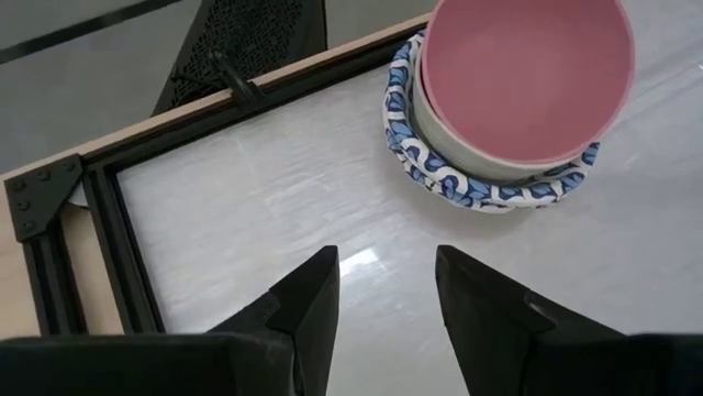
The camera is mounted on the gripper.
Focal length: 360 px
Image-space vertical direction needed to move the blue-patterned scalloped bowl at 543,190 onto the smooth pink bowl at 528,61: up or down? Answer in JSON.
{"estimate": "up"}
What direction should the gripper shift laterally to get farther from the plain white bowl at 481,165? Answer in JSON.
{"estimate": "left"}
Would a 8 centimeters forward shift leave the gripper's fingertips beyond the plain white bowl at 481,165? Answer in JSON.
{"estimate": false}
